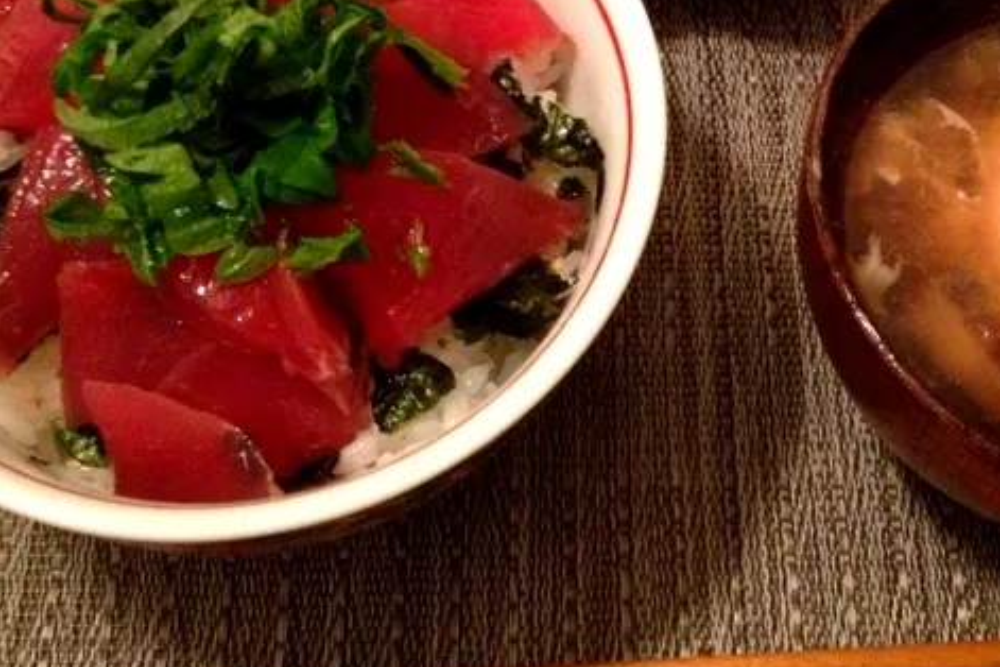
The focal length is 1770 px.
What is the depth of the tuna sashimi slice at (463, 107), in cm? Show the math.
Edges: (373, 92), (525, 124)
Real size ~ 3.3 cm
Apparent size = sqrt((525 - 373)**2 + (124 - 92)**2) = 155 px
Depth = focal length * real size / apparent size = 1770 * 3.3 / 155 = 37.7 cm
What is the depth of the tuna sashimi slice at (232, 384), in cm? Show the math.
Edges: (59, 327), (368, 425)
Real size ~ 6.5 cm
Apparent size = sqrt((368 - 59)**2 + (425 - 327)**2) = 324 px
Depth = focal length * real size / apparent size = 1770 * 6.5 / 324 = 35.5 cm
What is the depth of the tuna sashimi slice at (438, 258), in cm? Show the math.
Edges: (369, 354), (576, 207)
Real size ~ 5.2 cm
Apparent size = sqrt((576 - 369)**2 + (354 - 207)**2) = 254 px
Depth = focal length * real size / apparent size = 1770 * 5.2 / 254 = 36.2 cm
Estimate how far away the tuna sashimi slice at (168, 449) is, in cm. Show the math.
Edges: (83, 387), (277, 492)
Real size ~ 4.3 cm
Apparent size = sqrt((277 - 83)**2 + (492 - 387)**2) = 221 px
Depth = focal length * real size / apparent size = 1770 * 4.3 / 221 = 34.4 cm
